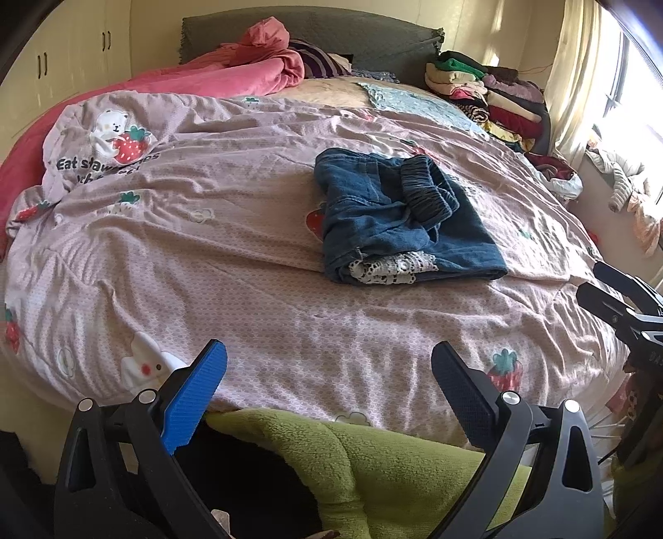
(1) Depth reading at the surface at (239,398)? In centimetres, please. A rough figure will do.
Solution: 16 centimeters
(2) Locate the pink strawberry duvet with one point. It may not be in the frame, in which case answer "skip".
Solution: (206,231)
(3) how far away is the pink blanket at (232,70) from the camera in this shot
In centimetres, please. A rough figure will do. It may not be in the frame, in which case answer "skip".
Solution: 61 centimeters
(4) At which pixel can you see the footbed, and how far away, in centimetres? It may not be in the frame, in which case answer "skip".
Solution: skip
(5) Which is farther out, the surface at (375,231) or the surface at (263,75)?
Solution: The surface at (263,75)
(6) Locate the green fleece and estimate the distance from the camera (centimetres). It may not be in the frame, in which case answer "skip".
Solution: (373,464), 11 centimeters
